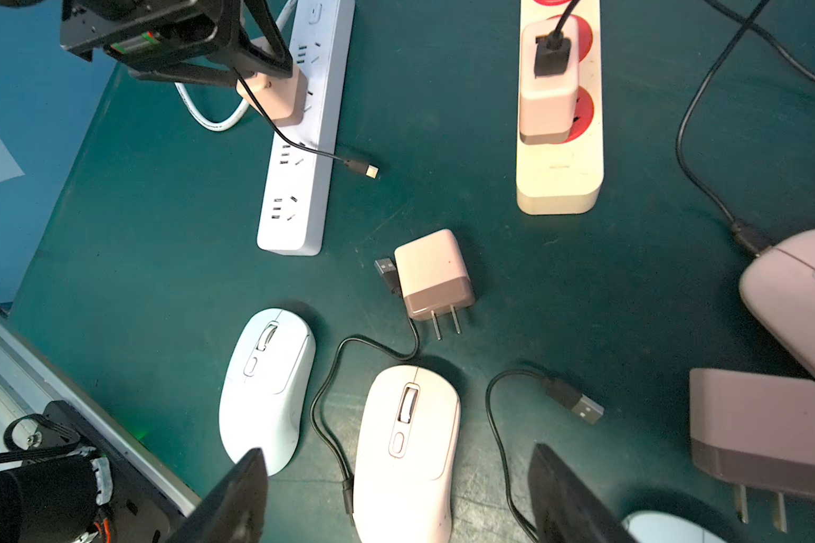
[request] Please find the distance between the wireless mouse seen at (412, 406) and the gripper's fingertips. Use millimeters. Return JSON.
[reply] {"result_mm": 115}
